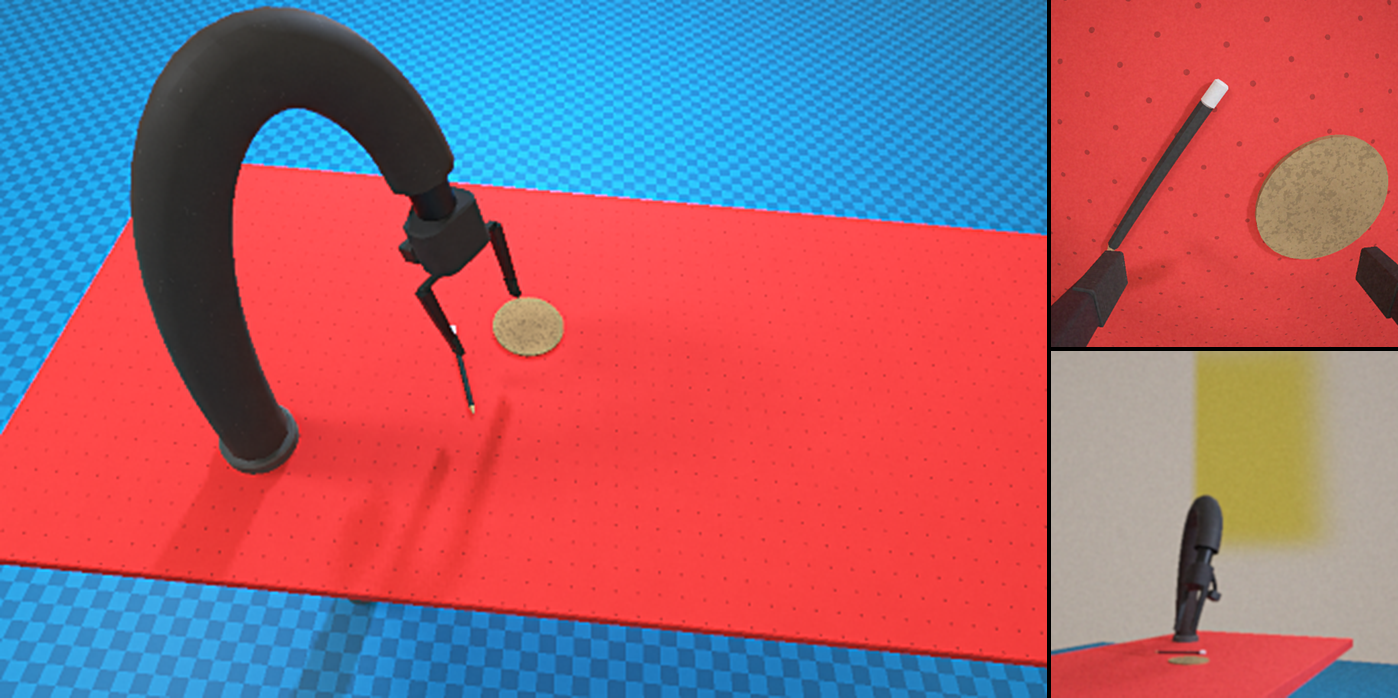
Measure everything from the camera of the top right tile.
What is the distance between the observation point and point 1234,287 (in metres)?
0.214

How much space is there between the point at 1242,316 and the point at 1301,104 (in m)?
0.198

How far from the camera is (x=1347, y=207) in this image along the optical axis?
17.9 centimetres

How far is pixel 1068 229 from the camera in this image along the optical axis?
172 mm

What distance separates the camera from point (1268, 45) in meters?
0.129

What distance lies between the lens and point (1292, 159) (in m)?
0.157

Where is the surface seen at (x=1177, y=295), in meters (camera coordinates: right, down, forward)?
(-0.039, 0.102, 0.213)

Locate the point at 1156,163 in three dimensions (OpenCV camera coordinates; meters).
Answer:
(-0.039, -0.006, 0.155)

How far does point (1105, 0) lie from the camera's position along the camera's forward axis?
0.358ft

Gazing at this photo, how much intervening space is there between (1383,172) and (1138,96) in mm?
163

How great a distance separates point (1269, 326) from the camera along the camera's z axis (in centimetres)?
25.3

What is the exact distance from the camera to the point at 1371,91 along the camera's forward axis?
14.5 centimetres

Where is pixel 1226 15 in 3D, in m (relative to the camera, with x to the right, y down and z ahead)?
(0.002, -0.077, 0.120)

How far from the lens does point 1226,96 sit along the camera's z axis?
0.460ft

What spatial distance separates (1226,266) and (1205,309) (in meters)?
0.061

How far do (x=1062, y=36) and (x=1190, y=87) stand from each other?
75mm
